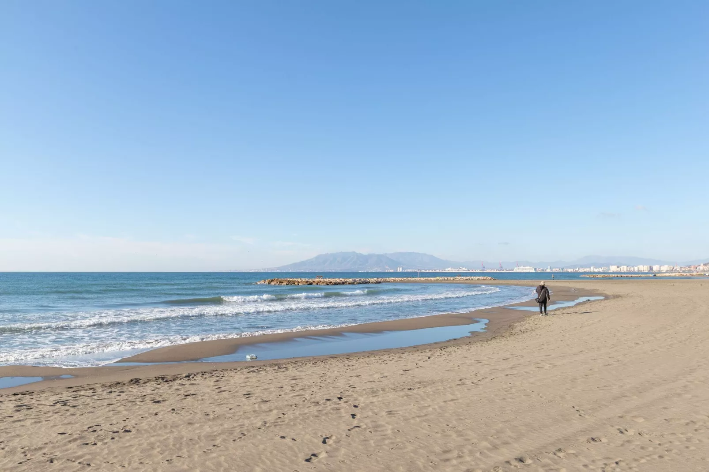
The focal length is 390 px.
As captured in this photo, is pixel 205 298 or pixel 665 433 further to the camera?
pixel 205 298

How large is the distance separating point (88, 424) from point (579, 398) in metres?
7.24

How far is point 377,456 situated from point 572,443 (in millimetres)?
2293

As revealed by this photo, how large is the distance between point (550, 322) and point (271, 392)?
13.9 meters

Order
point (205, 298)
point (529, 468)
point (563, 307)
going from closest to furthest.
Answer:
point (529, 468) → point (563, 307) → point (205, 298)

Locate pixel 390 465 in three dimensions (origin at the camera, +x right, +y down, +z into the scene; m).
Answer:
(0.38, 2.41, 4.10)

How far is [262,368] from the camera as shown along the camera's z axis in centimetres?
928

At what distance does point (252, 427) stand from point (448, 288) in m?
50.8

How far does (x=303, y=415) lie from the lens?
5.64 m

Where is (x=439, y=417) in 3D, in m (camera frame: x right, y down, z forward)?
(1.17, 2.52, 5.41)

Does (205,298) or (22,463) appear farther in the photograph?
(205,298)

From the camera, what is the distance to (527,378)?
289 inches

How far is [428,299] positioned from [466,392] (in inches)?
1048

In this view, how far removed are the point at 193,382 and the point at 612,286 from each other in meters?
53.8

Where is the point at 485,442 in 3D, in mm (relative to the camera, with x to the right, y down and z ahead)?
(1542, 2432, 4594)

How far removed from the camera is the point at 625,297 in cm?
2900

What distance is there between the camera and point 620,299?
28.0 m

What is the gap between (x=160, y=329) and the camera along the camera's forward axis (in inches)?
650

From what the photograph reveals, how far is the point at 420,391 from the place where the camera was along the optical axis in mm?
6680

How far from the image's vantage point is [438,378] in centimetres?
751

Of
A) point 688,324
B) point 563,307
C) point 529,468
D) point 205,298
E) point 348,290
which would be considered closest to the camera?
point 529,468

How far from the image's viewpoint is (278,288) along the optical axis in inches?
2367
